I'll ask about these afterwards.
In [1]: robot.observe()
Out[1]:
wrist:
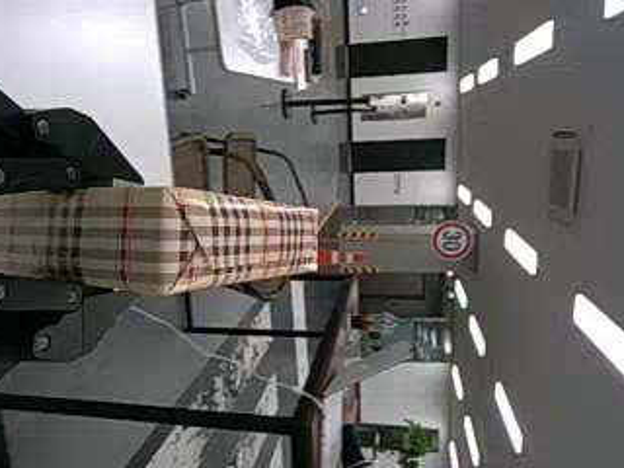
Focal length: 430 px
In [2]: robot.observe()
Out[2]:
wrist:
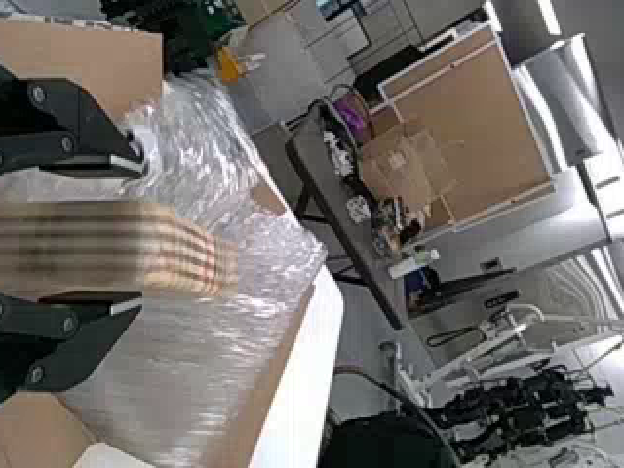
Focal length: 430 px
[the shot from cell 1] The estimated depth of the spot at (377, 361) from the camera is 1.20 m.
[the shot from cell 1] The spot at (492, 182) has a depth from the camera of 6.58 m.
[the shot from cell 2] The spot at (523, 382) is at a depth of 2.64 m.
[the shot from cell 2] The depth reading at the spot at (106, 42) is 0.30 m.
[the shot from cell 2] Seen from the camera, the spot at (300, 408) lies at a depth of 0.57 m.
